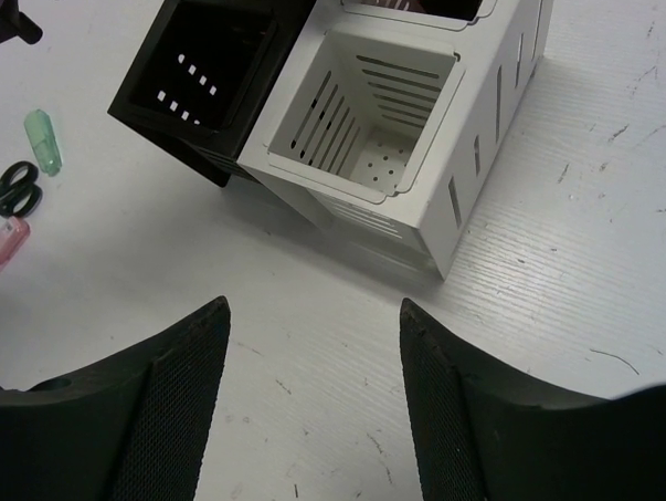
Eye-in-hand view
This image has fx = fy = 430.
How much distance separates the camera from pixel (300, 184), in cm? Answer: around 21.6 centimetres
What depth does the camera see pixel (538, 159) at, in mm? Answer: around 308 millimetres
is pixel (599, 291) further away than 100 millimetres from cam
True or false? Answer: true
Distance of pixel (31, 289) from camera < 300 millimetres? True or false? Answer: false
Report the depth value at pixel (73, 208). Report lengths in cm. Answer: around 44.8 centimetres
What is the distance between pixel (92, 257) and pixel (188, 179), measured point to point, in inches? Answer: around 5.0 inches
